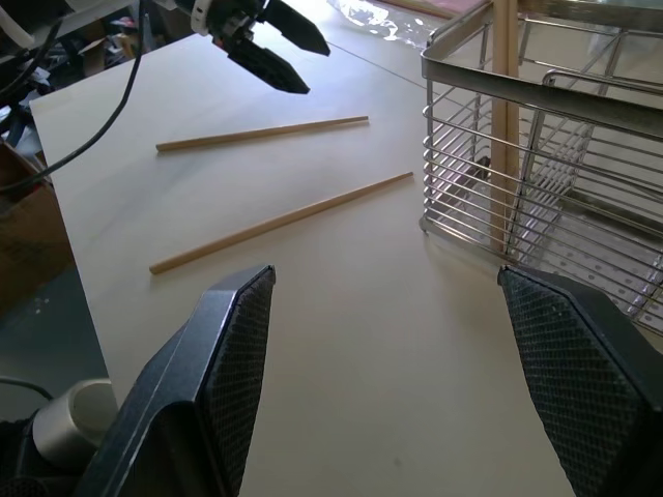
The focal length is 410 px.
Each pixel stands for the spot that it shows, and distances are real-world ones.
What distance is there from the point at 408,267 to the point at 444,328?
0.06 metres

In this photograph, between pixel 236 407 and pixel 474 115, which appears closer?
pixel 236 407

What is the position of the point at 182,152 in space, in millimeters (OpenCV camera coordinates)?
(-160, -107, 453)

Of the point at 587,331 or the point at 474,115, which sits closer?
the point at 587,331

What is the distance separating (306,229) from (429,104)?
0.478ft

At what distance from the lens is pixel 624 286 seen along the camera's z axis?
23.3 centimetres

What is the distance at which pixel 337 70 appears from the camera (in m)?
0.52

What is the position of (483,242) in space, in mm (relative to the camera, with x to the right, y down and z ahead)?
(116, -4, 303)

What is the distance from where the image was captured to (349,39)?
1.887ft

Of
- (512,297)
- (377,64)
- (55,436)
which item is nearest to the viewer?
(512,297)

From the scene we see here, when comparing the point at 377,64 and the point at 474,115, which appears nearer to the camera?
the point at 474,115

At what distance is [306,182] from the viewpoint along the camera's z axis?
0.39m

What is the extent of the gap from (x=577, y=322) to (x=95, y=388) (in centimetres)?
46.2

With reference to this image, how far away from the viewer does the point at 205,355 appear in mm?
63

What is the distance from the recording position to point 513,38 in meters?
0.24

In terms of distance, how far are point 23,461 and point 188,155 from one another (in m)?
0.33

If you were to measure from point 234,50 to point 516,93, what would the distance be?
10.06 inches

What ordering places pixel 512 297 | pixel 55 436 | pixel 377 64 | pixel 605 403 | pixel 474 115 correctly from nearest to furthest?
pixel 605 403 < pixel 512 297 < pixel 474 115 < pixel 55 436 < pixel 377 64

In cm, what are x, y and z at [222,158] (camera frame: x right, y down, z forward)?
(-11.0, -9.5, 43.3)

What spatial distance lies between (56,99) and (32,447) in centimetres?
48.3

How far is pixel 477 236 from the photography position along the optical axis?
1.004 feet

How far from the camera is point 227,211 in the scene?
37.5 centimetres

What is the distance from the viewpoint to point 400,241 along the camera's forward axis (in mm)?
320
